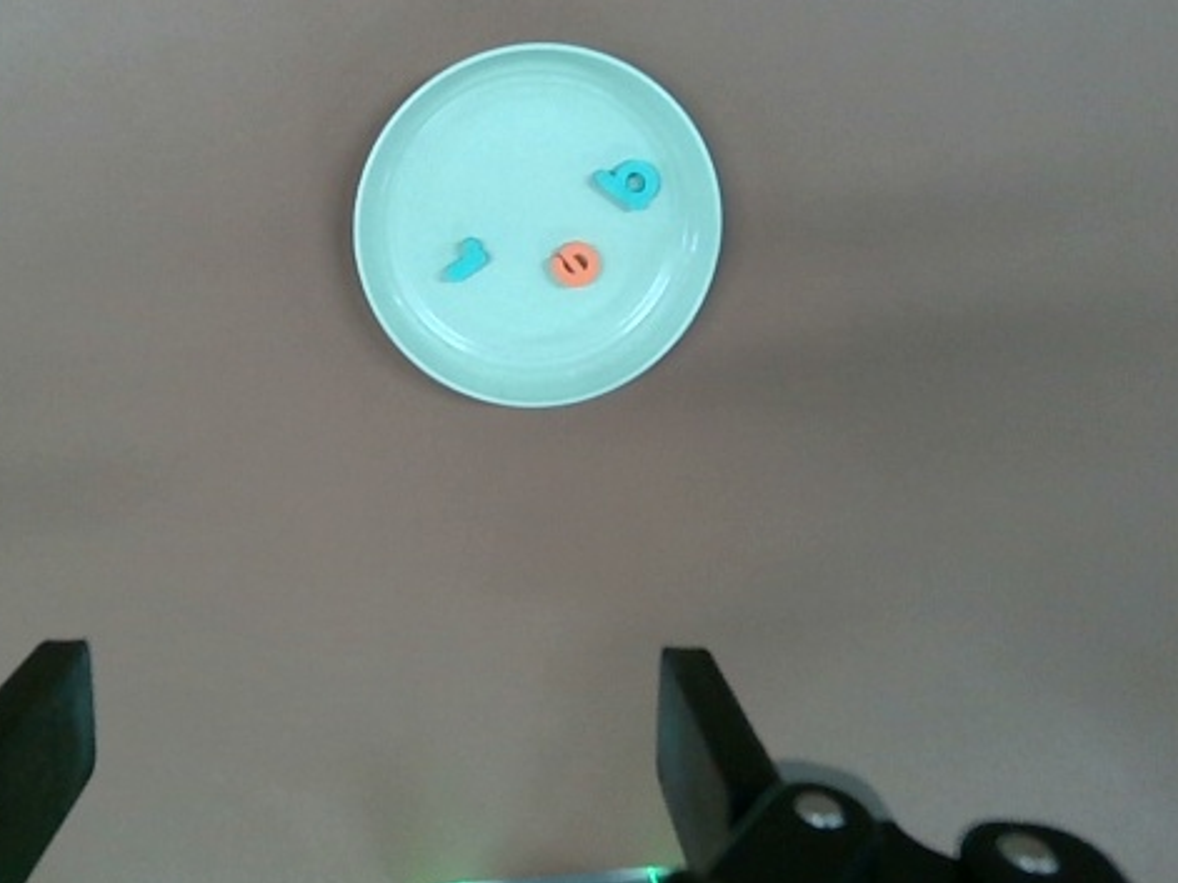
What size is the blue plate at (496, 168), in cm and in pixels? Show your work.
Physical span ~ 19.8 cm
Edge pixels: (356, 225), (721, 225)
Span in the image = 721 - 356 = 365 px
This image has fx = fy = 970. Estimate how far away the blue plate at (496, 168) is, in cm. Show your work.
Depth = focal length * physical span / span in the image = 970 * 19.8 / 365 = 52.6 cm
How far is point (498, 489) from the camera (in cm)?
58.8
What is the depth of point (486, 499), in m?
0.590
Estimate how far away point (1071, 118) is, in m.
0.530
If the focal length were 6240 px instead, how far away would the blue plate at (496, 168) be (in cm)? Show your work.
Depth = focal length * physical span / span in the image = 6240 * 19.8 / 365 = 338.5 cm
